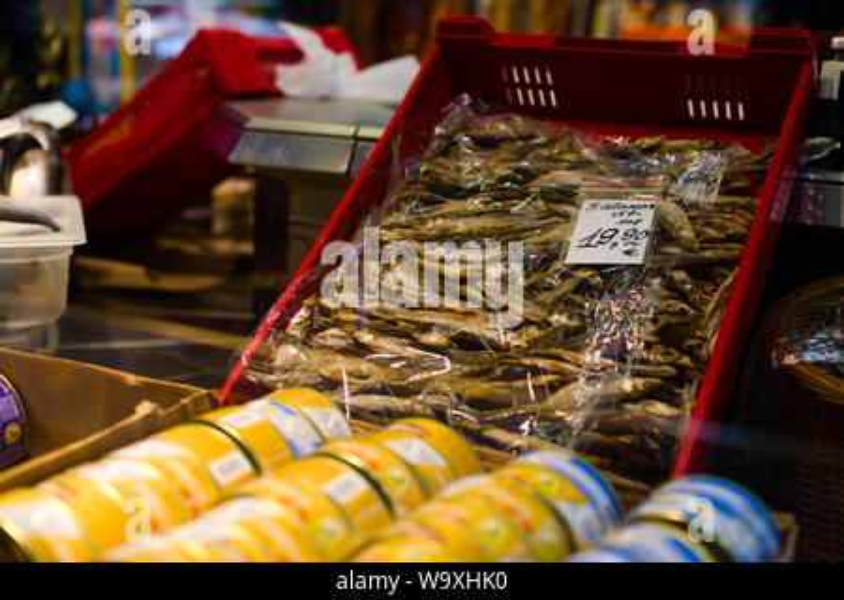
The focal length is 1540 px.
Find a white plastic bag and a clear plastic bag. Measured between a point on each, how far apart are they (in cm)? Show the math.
White plastic bag: pixel (342, 74), depth ≈ 203.9 cm
Clear plastic bag: pixel (518, 297), depth ≈ 128.1 cm
Offset across the image ≈ 35.1 cm
Depth offset = 203.9 - 128.1 = 75.8 cm
Distance = √(offset across the image² + depth offset²) = √(35.1² + 75.8²) = 83.5 cm
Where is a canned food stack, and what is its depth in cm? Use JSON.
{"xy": [319, 501], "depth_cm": 95.1}
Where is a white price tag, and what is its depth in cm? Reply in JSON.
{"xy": [612, 233], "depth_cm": 131.2}
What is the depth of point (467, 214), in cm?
138.2
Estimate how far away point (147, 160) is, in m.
1.909
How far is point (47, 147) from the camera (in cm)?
163.0
